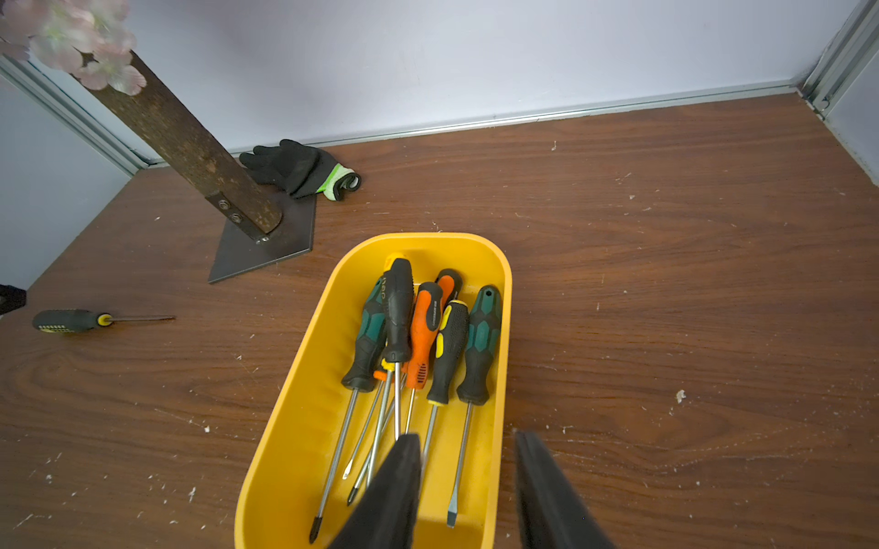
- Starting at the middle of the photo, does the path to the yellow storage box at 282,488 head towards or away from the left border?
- towards
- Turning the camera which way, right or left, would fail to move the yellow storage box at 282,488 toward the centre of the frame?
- right
